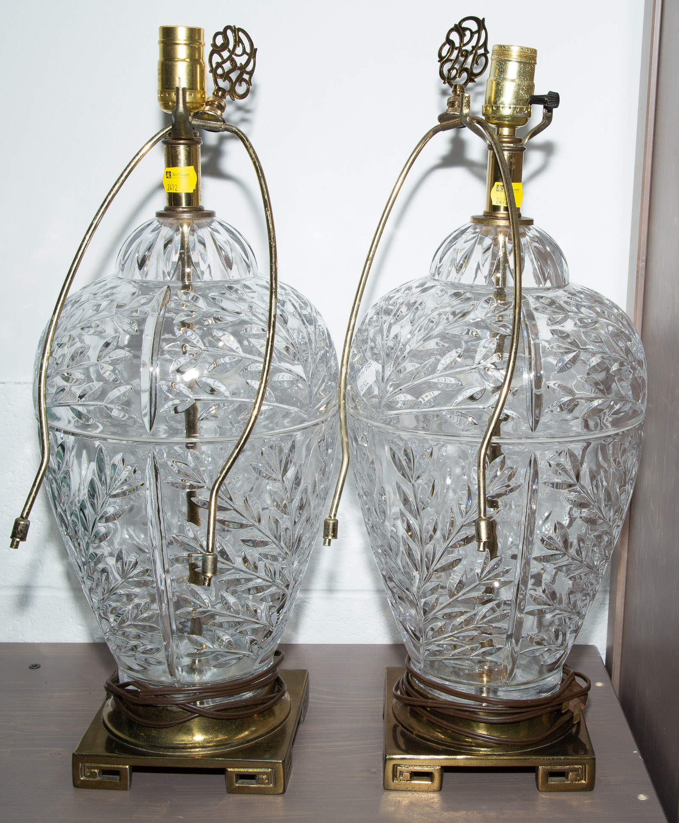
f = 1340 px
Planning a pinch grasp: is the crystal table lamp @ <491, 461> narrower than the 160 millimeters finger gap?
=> no
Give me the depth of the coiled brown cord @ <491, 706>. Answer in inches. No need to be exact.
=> about 40 inches
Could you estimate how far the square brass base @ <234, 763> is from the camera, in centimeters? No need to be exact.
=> about 100 centimeters
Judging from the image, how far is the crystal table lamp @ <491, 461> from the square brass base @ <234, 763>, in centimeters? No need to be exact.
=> about 30 centimeters
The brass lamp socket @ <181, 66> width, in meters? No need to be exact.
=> about 0.03 meters
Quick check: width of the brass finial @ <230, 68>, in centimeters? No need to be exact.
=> about 3 centimeters
